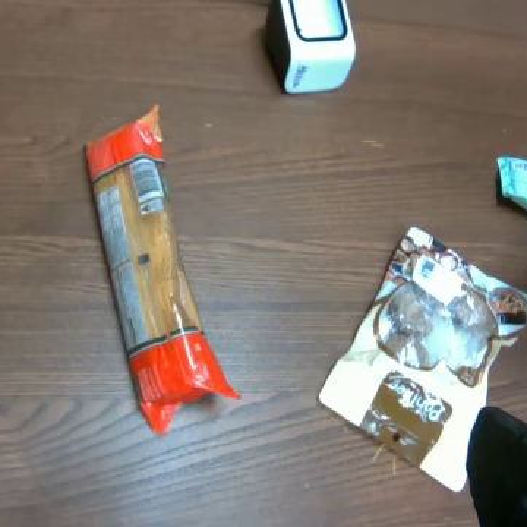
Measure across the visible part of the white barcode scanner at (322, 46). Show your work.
Actual size ≈ 10.7 cm
Opposite edges: (268, 46), (354, 46)
Apparent size = 354 − 268 = 86 px
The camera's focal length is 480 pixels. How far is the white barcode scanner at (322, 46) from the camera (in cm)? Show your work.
Depth = focal length × actual size ÷ apparent size = 480 × 10.7 ÷ 86 = 59.7 cm
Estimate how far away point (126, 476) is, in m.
0.398
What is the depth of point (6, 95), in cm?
52.9
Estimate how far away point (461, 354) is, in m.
0.495
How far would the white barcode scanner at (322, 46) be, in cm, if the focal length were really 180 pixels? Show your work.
Depth = focal length × actual size ÷ apparent size = 180 × 10.7 ÷ 86 = 22.4 cm
